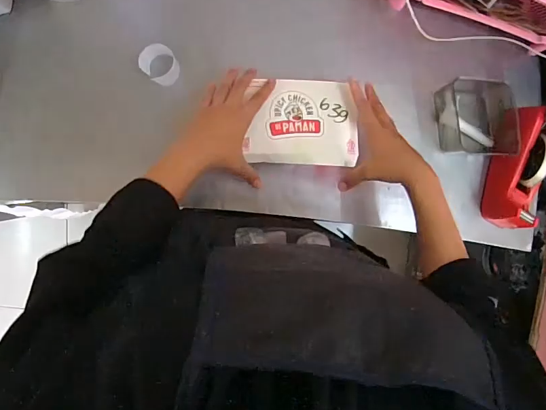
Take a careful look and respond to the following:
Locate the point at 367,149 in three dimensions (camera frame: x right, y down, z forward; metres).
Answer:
(0.125, -0.076, 0.543)

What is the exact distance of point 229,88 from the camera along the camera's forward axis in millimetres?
542

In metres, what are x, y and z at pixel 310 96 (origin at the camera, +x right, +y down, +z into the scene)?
(0.053, -0.150, 0.560)

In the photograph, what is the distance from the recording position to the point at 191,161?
48.4cm

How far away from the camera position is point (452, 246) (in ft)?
1.47

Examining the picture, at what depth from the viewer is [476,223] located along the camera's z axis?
0.64 metres

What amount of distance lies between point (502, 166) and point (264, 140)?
38.9 centimetres

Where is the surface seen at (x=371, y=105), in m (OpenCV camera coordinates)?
(0.136, -0.140, 0.559)

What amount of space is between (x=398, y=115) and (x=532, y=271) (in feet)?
1.69

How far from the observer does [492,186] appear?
24.61 inches

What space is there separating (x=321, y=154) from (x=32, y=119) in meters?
0.45

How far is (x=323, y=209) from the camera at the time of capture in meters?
0.65

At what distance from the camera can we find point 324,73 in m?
0.62

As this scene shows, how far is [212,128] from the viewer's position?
509 millimetres

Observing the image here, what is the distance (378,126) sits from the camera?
0.54 meters
